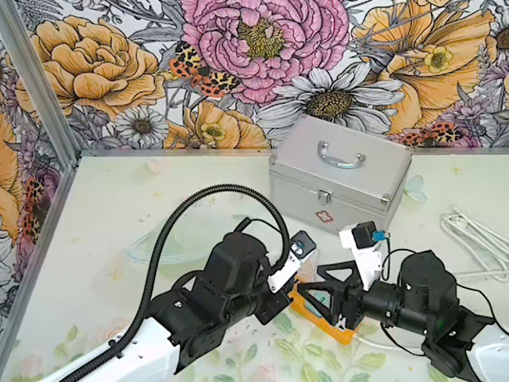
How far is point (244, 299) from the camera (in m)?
0.660
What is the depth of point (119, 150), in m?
1.276
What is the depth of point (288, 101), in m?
1.163
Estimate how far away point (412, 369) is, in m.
0.898
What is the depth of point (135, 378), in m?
0.519
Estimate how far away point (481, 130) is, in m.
1.240
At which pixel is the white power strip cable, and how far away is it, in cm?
(496, 256), 103.1 cm
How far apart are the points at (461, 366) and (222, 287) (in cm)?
31.8
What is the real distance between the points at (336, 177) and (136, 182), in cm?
50.8
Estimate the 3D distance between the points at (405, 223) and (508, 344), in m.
0.531
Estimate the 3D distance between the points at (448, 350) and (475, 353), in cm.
4.3
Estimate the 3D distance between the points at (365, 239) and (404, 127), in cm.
58.9
